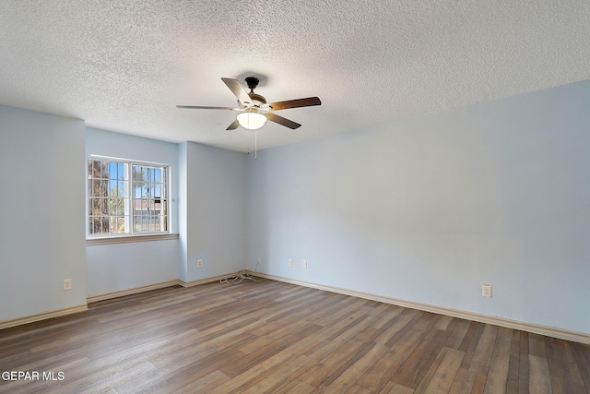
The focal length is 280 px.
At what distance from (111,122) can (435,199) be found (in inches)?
166

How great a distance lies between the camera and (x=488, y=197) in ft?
10.0

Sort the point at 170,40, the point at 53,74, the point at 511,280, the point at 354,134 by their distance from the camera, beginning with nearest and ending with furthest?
the point at 170,40, the point at 53,74, the point at 511,280, the point at 354,134

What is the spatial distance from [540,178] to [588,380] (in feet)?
5.64

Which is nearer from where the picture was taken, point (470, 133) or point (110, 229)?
point (470, 133)

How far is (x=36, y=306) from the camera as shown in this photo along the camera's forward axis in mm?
3154

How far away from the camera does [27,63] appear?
2172 mm

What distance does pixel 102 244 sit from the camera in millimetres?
3928

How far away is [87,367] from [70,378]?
14 centimetres

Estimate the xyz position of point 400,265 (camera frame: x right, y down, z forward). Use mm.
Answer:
(1369, 884, 3635)

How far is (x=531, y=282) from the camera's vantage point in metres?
2.80

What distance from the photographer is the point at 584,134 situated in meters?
2.60

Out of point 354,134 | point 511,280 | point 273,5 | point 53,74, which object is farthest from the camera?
point 354,134

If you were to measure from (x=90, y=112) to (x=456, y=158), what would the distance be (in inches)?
169

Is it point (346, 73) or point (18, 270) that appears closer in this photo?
point (346, 73)

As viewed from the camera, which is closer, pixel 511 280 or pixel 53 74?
pixel 53 74

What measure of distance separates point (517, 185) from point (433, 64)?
64.5 inches

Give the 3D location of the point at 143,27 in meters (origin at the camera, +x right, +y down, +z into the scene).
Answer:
(-0.95, -1.07, 1.76)

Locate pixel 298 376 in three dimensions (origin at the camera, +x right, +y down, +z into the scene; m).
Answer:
(0.02, 1.34, 2.09)

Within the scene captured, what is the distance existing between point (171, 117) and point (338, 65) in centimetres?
223

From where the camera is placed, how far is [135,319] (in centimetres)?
318

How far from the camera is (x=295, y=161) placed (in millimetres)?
4824

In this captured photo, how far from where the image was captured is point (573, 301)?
103 inches
